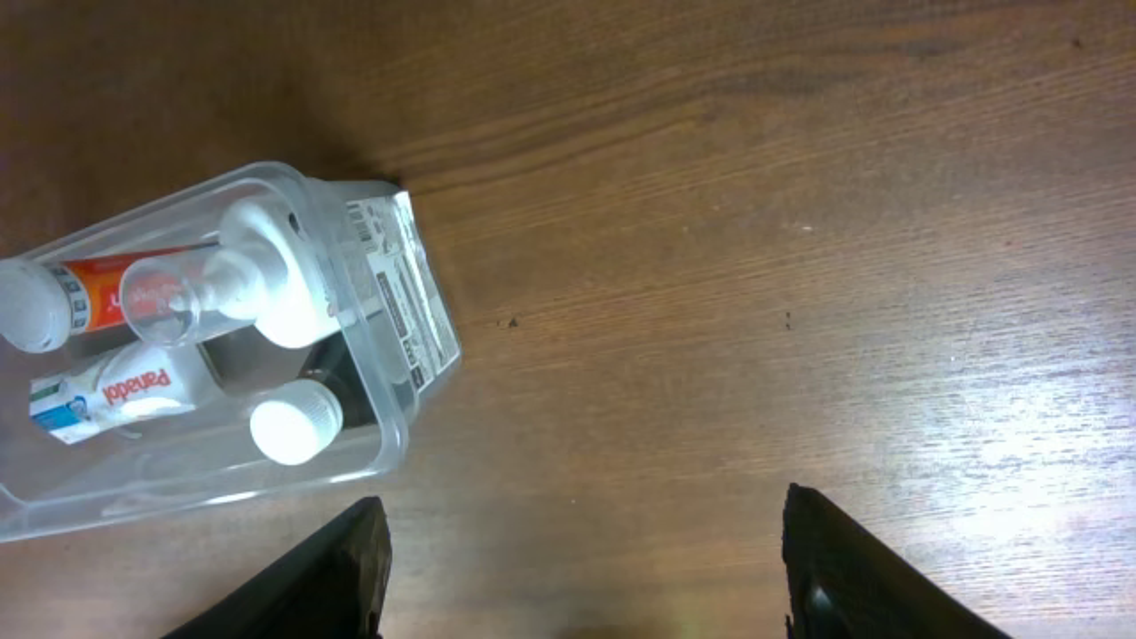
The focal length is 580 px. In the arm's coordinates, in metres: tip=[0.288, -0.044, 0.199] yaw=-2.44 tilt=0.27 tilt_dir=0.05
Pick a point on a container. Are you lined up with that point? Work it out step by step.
Container: at (167, 464)
Going straight down, the gripper lands at: (653, 280)
Gap right in the image ≈ -0.335 m
Gap up in the image ≈ -0.150 m
Image right, in the arm's axes = (cos(yaw), sin(yaw)) = (cos(-2.44), sin(-2.44)) = (-0.764, -0.645)
Image up, in the arm's axes = (-sin(yaw), cos(yaw)) = (0.645, -0.764)
Move = gap right × image right + gap up × image up = -0.335 × (-0.764, -0.645) + (-0.150) × (0.645, -0.764) = (0.159, 0.331) m
New position = tip + move = (0.288, -0.044) + (0.159, 0.331) = (0.447, 0.287) m
Distance to move = √(0.159² + 0.331²) = 0.367 m
Lined up (within 0.02 m)? 0.367 ≥ 0.02, so no
